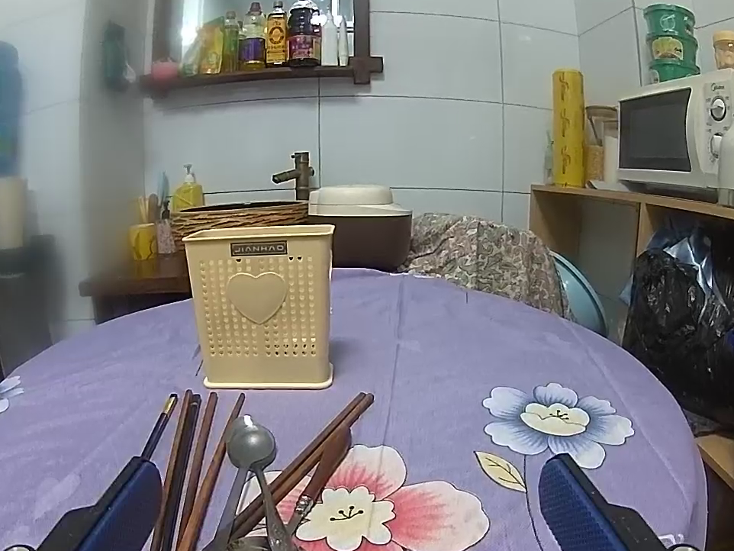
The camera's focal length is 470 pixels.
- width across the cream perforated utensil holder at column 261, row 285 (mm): 132
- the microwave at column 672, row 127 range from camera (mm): 778
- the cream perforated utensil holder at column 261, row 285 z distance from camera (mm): 430
